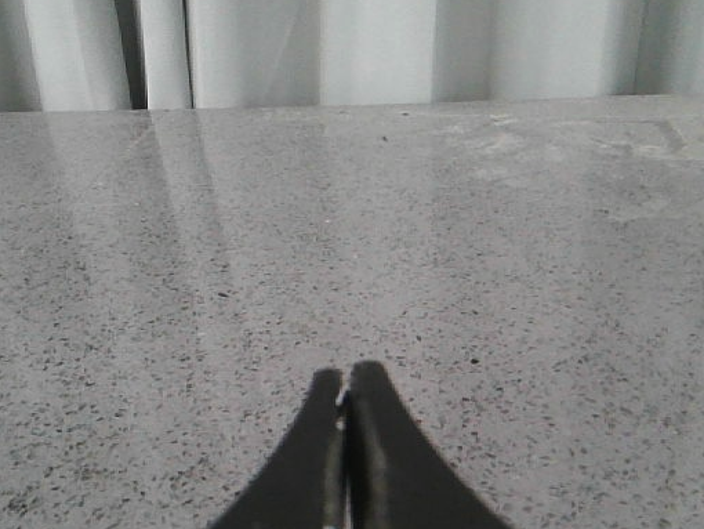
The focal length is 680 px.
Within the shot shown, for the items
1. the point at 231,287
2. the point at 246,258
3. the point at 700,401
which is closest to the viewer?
the point at 700,401

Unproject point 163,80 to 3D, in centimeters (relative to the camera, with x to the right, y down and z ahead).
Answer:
(-17.9, -17.4, 63.7)

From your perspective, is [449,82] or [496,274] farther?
[449,82]

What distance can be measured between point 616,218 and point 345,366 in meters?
0.208

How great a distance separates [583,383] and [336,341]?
0.327 feet

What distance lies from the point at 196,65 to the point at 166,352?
415mm

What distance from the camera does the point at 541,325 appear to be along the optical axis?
0.981ft

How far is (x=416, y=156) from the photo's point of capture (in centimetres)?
50.8

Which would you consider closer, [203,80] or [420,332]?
[420,332]

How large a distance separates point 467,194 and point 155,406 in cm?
25.3

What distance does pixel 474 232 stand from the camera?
386mm

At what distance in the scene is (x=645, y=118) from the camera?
1.897 ft

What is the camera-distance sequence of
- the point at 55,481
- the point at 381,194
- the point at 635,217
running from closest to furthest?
the point at 55,481
the point at 635,217
the point at 381,194

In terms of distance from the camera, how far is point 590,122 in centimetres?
57.1

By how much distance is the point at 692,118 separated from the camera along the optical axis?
0.574 meters

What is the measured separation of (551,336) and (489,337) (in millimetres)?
26

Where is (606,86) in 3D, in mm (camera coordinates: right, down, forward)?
(240, -168, 639)

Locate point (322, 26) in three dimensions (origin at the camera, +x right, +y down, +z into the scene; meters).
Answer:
(-0.028, -0.220, 0.622)

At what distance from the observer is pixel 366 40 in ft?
2.047

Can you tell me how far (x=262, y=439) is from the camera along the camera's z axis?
241 mm

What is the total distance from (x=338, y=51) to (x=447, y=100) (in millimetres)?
115

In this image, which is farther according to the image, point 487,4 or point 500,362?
point 487,4

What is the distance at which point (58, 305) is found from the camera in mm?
325
